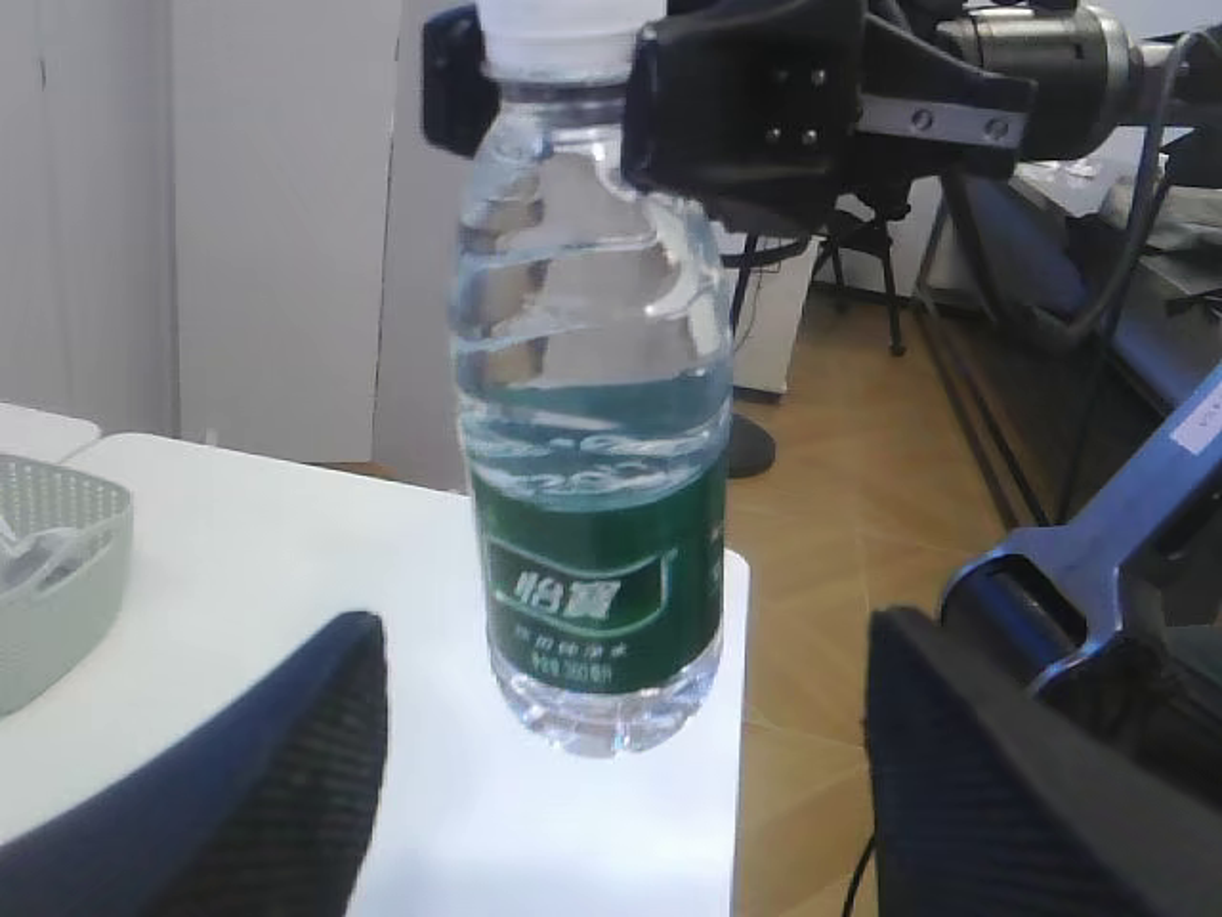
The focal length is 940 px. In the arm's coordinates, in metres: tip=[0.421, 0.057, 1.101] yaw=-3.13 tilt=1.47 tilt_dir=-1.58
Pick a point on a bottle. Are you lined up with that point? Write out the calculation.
Bottle: pixel (631, 495)
Going straight down, the gripper lands: below the image
Gap right in the image ≈ 0.006 m
Gap up in the image ≈ 0.097 m
Image right, in the arm's axes = (cos(yaw), sin(yaw)) = (cos(-3.13), sin(-3.13)) = (-1.000, -0.012)
Image up, in the arm's axes = (-sin(yaw), cos(yaw)) = (0.012, -1.000)
Move = gap right × image right + gap up × image up = 0.006 × (-1.000, -0.012) + 0.097 × (0.012, -1.000) = (-0.005, -0.097) m
New position = tip + move = (0.421, 0.057) + (-0.005, -0.097) = (0.416, -0.040) m
Distance to move = √((-0.005)² + (-0.097)²) = 0.097 m
Lined up (within 0.02 m)? 0.097 ≥ 0.02, so no
